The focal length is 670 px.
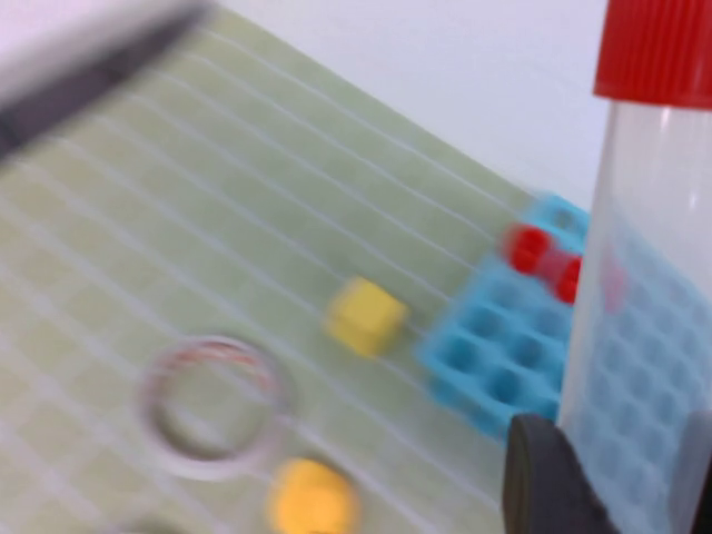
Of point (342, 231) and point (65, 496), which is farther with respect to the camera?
point (342, 231)

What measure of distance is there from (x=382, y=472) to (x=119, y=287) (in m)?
0.225

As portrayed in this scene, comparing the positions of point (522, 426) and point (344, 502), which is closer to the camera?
point (522, 426)

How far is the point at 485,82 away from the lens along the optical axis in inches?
22.87

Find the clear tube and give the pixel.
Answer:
(640, 279)

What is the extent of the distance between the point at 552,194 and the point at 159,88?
367 millimetres

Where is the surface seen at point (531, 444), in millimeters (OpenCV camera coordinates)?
(27, 25, 98)

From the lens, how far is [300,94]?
2.115 ft

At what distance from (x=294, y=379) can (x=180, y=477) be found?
0.096 m

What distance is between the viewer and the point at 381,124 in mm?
637

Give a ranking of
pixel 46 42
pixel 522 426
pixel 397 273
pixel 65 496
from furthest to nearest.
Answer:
1. pixel 46 42
2. pixel 397 273
3. pixel 65 496
4. pixel 522 426

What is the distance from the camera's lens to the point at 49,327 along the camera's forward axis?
1.492ft

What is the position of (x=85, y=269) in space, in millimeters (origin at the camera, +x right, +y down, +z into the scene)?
(-188, -5, 486)

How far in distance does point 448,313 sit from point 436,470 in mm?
127

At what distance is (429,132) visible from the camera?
639 millimetres

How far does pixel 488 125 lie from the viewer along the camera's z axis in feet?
1.982

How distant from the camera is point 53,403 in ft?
1.390

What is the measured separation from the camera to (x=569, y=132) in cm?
56.2
